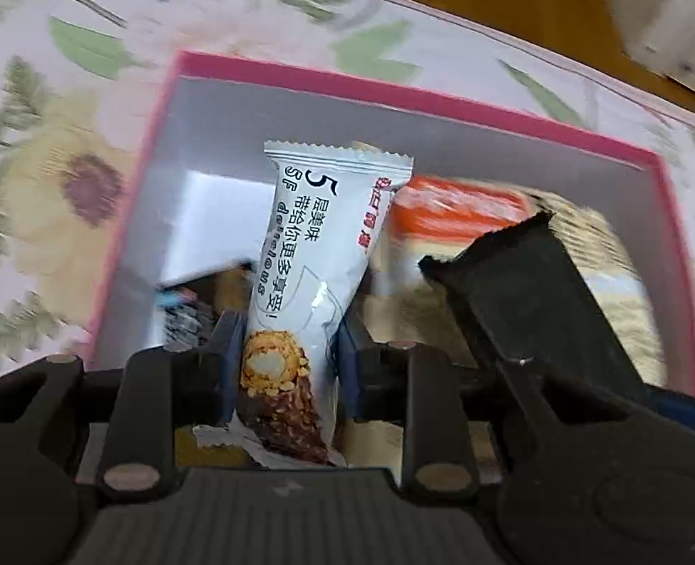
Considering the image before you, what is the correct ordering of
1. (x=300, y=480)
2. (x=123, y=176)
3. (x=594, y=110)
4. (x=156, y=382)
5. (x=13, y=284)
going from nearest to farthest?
1. (x=300, y=480)
2. (x=156, y=382)
3. (x=13, y=284)
4. (x=123, y=176)
5. (x=594, y=110)

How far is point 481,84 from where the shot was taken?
1.356ft

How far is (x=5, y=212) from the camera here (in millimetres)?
282

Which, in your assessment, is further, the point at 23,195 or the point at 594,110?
the point at 594,110

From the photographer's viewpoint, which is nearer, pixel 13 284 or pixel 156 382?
pixel 156 382

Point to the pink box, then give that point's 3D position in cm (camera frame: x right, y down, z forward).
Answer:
[668, 215], at (19.3, -3.2, 27.5)

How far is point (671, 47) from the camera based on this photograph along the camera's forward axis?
1.154 metres

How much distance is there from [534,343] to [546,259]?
3.2 cm

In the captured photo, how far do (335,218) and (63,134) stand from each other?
25.6 centimetres

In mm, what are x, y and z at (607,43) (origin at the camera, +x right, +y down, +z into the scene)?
(737, -615, 1234)

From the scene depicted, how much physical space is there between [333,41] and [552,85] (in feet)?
0.672

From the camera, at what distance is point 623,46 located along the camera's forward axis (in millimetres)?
1245

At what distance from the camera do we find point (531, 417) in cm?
7.8

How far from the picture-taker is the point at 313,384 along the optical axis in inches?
5.67

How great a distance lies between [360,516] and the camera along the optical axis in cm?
6.0

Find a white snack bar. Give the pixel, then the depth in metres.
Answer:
(319, 244), 0.150 metres

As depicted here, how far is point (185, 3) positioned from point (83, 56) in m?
0.098

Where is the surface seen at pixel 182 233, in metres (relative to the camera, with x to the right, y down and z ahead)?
(-0.099, -0.028, 0.309)

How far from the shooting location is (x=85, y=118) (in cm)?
31.9
